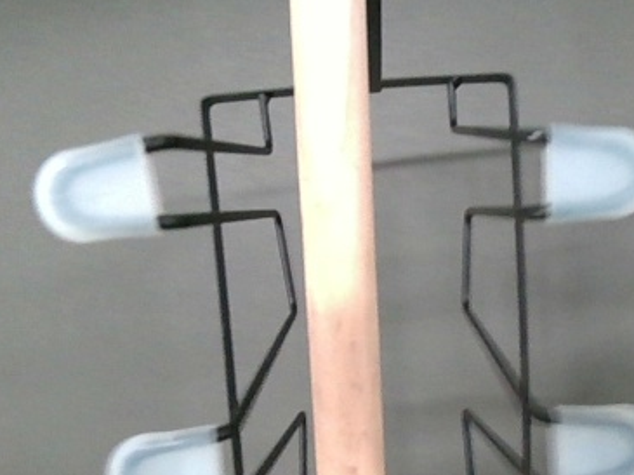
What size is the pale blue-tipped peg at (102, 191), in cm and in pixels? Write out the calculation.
Real size ~ 2.8 cm
Edges: (35, 203), (155, 183)
Size in pixels = sqrt((155 - 35)**2 + (203 - 183)**2) = 122 px
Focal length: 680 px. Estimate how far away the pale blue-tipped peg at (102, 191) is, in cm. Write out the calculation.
Depth = focal length * real size / size in pixels = 680 * 2.8 / 122 = 15.6 cm
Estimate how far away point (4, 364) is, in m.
0.441
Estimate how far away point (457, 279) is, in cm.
40.7
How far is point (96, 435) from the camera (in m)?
0.442
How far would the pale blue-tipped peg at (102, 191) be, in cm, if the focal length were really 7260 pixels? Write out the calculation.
Depth = focal length * real size / size in pixels = 7260 * 2.8 / 122 = 166.6 cm
